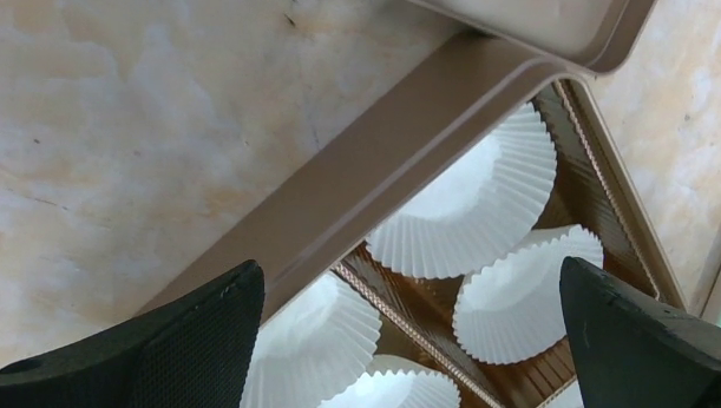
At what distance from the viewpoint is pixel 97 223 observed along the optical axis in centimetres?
19.0

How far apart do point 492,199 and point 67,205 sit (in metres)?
0.167

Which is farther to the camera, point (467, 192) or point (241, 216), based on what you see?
point (467, 192)

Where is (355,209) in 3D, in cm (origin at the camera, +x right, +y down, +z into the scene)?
(-0.1, 0.2, 17.0)

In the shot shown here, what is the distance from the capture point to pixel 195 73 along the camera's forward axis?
0.579 feet

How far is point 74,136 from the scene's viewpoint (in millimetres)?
175

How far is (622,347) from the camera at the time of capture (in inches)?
3.91

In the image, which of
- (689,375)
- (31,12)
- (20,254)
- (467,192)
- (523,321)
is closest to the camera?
(689,375)

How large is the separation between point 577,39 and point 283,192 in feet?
0.462

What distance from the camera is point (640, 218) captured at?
0.641ft

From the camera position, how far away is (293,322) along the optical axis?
0.222 m

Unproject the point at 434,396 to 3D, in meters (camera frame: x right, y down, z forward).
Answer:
(0.037, 0.096, 0.250)

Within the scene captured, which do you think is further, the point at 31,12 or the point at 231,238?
the point at 231,238

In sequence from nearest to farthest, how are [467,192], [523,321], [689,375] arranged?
[689,375] < [467,192] < [523,321]

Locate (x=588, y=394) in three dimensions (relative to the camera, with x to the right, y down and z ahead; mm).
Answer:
(56, 47, 120)

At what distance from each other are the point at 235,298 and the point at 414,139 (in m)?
0.080

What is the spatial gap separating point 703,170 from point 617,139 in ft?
0.260

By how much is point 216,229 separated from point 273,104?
54 mm

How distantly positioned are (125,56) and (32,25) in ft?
0.081

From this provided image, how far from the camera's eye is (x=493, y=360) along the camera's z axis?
252 millimetres

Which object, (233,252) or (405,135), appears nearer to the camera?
(405,135)

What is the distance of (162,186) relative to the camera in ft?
0.626

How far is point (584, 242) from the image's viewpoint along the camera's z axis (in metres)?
0.236
